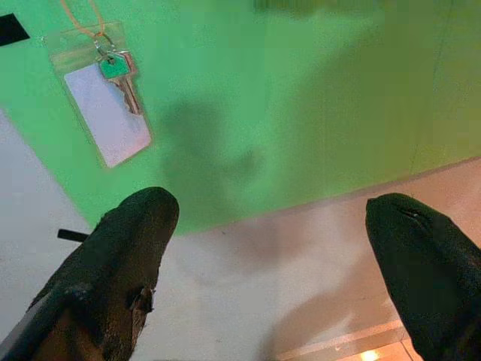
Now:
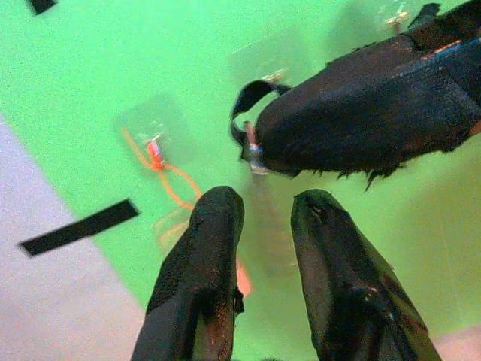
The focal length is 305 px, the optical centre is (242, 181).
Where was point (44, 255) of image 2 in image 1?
out of view
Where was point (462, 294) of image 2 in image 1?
[331, 165]
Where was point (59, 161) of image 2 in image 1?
out of view
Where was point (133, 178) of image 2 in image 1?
out of view
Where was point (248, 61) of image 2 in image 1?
out of view
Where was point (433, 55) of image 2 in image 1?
moved
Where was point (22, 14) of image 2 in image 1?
out of view
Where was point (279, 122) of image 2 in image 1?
moved
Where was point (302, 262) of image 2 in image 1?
on the gripper
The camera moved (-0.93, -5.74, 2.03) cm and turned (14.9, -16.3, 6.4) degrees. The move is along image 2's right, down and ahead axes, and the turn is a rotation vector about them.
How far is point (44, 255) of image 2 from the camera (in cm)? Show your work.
Match in image 1: out of view, so can't triangulate
Estimated depth ≈ 27.1 cm
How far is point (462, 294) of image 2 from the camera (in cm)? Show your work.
Match in image 1: (331, 165)
Lens distortion: small
Without the rotation = (331, 165) rotated by (-14.9, 16.3, -6.4) degrees = (442, 232)
Disparity in y = 232 - 294 = -62 px
Pixels from centre = 232 - 181 = 51 px
Depth = (focal length * move down - pixels from centre * move ahead) / disparity = (305 * (-5.74) - 51 * 2.03) / (-62) = (-1750.7 - 103.53) / (-62) = -1854.23 / (-62) = 29.9 cm
